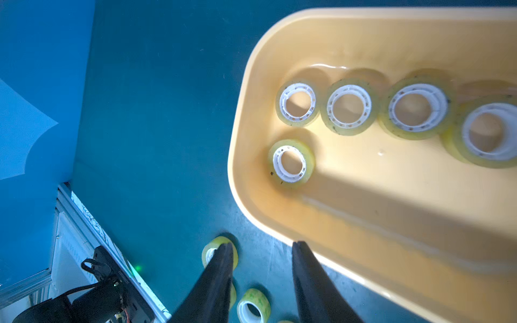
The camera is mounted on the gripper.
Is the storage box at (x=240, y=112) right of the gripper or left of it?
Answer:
left
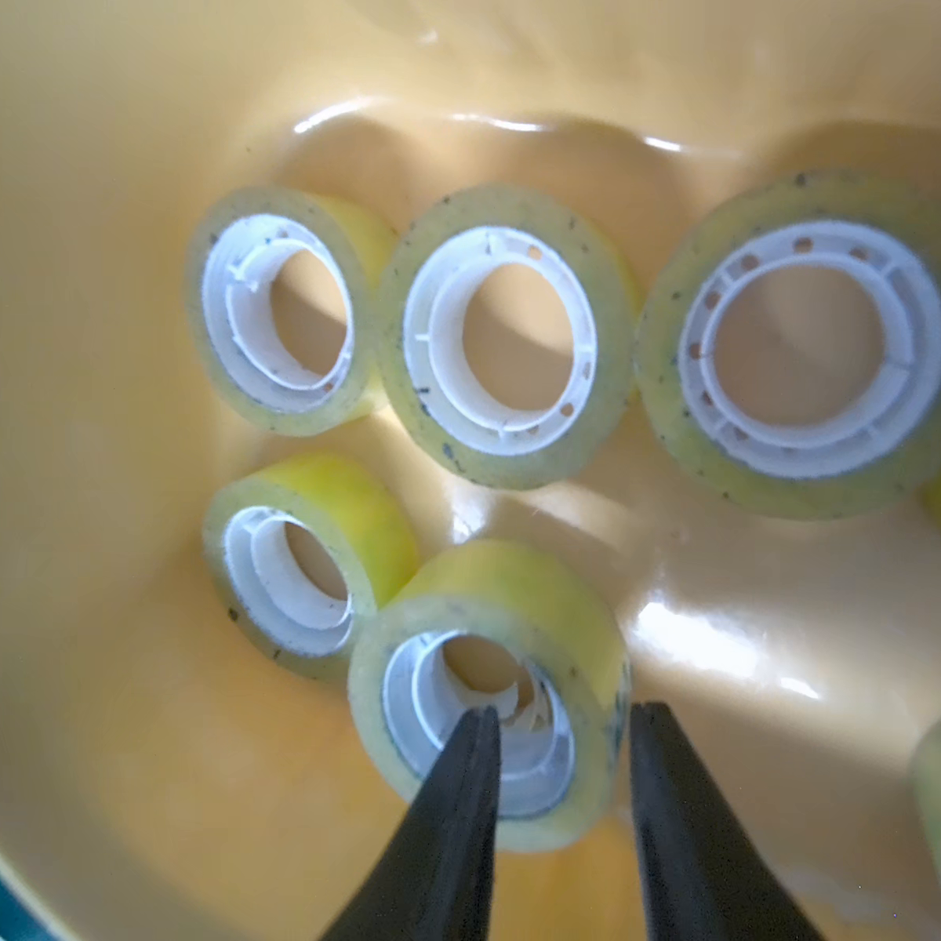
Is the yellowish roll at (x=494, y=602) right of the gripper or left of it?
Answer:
left
